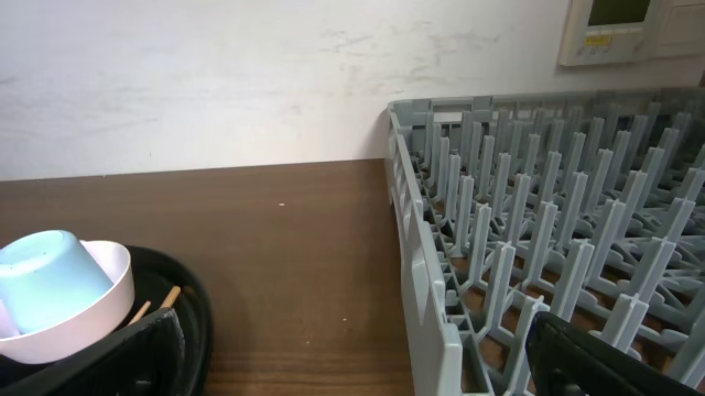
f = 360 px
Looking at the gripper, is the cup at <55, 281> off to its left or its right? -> Left.
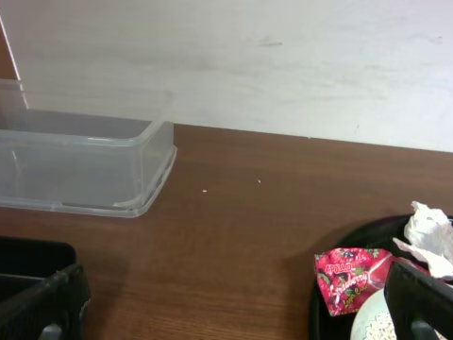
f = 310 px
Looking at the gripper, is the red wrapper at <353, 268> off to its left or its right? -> Right.
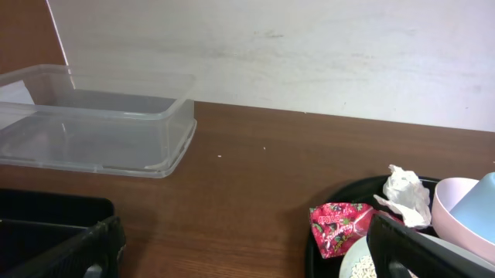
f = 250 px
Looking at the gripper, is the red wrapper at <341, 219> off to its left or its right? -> Right.
